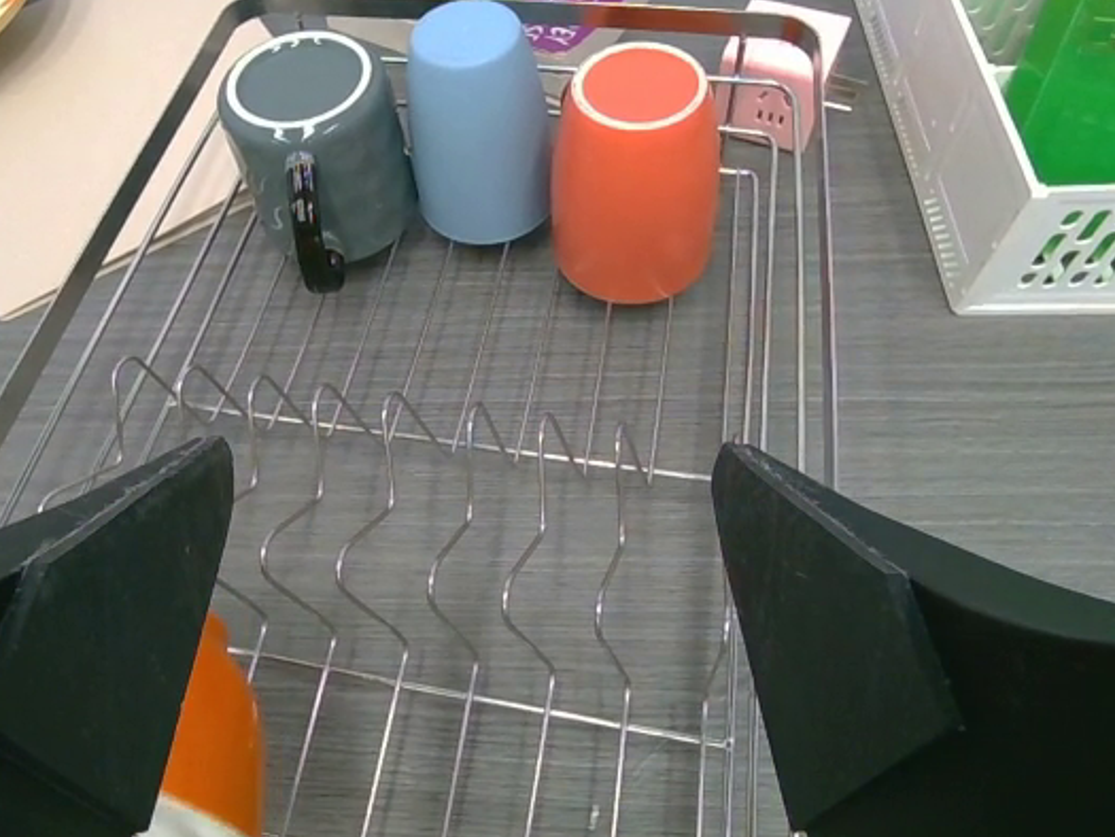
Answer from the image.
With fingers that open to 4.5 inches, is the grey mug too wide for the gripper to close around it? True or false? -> false
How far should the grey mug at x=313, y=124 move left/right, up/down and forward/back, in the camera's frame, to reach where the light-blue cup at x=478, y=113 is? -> right: 3.0 inches, up: 0.3 inches, forward: 0.2 inches
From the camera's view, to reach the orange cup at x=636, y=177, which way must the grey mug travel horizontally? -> right
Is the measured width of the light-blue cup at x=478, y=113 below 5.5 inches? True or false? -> true
